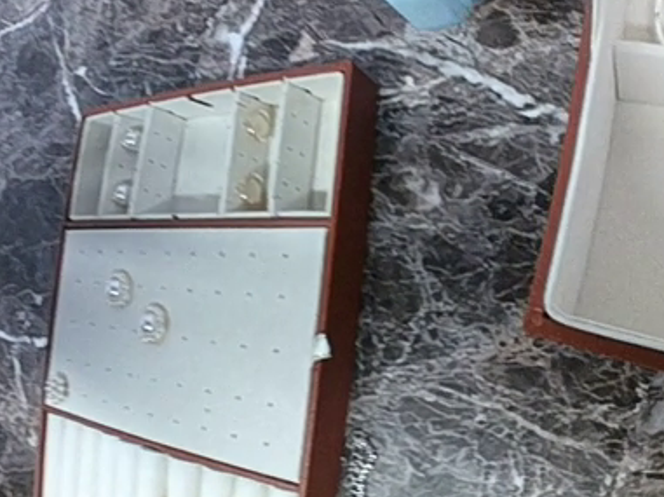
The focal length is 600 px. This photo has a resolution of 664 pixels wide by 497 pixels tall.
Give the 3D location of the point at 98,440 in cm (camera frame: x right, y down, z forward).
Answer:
(-10.2, 8.5, 24.1)

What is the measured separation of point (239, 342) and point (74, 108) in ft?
0.664

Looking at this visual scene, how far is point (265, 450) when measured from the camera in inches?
7.78

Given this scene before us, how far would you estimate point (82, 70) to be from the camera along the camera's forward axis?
1.076 feet

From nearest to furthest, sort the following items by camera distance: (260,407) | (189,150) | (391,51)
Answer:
1. (260,407)
2. (391,51)
3. (189,150)

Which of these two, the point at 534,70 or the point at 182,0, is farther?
the point at 182,0

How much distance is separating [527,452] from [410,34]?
160mm

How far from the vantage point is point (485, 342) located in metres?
0.193

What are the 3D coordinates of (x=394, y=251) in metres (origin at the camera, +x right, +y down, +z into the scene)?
(0.022, 0.001, 0.214)

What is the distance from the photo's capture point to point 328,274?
198 mm

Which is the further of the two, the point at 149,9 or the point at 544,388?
the point at 149,9

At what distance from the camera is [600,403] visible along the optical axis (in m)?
0.171

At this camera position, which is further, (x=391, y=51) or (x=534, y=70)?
(x=391, y=51)

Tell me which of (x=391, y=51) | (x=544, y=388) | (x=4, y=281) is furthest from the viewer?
(x=4, y=281)

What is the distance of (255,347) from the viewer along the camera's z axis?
0.680 feet

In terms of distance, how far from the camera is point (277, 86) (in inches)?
8.85

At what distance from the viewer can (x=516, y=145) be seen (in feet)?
0.651

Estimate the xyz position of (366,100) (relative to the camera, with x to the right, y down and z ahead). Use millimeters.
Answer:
(13, -55, 217)

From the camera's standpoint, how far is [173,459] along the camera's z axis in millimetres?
217

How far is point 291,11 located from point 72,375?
0.642ft

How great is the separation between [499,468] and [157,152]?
192mm

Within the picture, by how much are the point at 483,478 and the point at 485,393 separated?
2.9 centimetres

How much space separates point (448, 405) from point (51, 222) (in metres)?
0.245
